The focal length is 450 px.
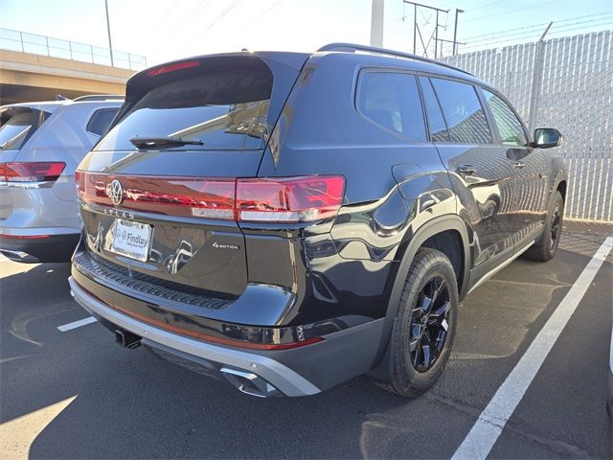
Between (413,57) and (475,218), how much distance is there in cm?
111

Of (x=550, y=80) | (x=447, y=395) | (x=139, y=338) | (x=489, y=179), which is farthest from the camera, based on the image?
(x=550, y=80)

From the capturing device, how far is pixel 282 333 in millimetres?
1790

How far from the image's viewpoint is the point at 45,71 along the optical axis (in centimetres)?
3441

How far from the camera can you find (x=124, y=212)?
2.26 metres

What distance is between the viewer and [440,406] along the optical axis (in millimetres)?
2549

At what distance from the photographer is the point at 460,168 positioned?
2746 millimetres

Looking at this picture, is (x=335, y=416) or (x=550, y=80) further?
(x=550, y=80)

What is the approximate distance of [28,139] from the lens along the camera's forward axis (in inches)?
161

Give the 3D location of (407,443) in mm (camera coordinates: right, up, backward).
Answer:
(504, -1063, -2262)

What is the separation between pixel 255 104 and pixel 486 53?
8.47 m

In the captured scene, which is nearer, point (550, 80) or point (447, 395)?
point (447, 395)

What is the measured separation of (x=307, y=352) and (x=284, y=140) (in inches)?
34.1

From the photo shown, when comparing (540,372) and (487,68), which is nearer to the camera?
(540,372)

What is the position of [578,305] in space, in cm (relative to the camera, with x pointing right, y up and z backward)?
(241, -66, -401)

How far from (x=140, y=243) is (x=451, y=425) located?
185 cm

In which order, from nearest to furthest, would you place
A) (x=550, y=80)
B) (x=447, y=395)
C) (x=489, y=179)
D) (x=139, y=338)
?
1. (x=139, y=338)
2. (x=447, y=395)
3. (x=489, y=179)
4. (x=550, y=80)

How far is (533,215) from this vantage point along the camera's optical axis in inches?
165

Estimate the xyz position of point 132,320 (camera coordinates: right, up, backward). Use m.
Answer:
(-0.83, -0.43, -2.17)

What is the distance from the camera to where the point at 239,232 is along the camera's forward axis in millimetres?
1828

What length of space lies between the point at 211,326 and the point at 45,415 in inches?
55.9

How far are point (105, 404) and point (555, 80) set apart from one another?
8.78m

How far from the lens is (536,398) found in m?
2.60
